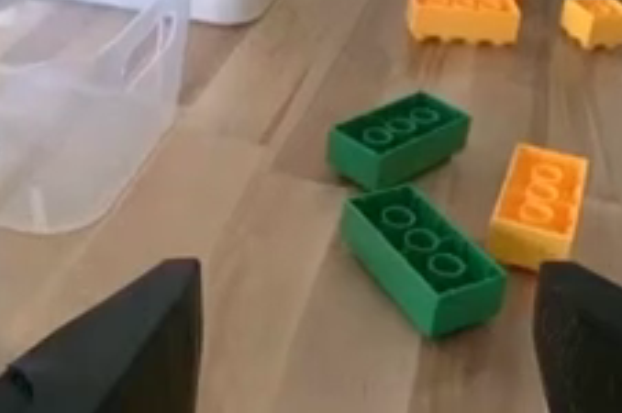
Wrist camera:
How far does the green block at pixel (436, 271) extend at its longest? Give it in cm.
At full length, the green block at pixel (436, 271) measures close to 7.0 cm.
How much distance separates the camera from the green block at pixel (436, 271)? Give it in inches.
The green block at pixel (436, 271) has a depth from the camera of 12.6 in.
